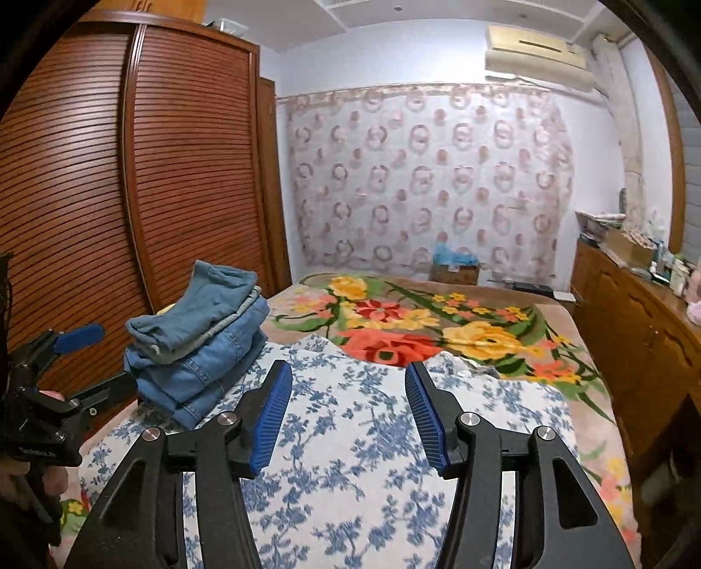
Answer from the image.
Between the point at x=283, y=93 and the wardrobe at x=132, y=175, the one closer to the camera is the wardrobe at x=132, y=175.
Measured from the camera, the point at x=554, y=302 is 4 feet away.
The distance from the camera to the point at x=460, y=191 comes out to 6 feet.
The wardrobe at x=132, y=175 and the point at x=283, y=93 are 6 feet apart.
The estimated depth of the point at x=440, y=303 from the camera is 4 feet.
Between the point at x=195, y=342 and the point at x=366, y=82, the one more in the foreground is the point at x=195, y=342.
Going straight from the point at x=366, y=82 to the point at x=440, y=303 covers 6 feet.
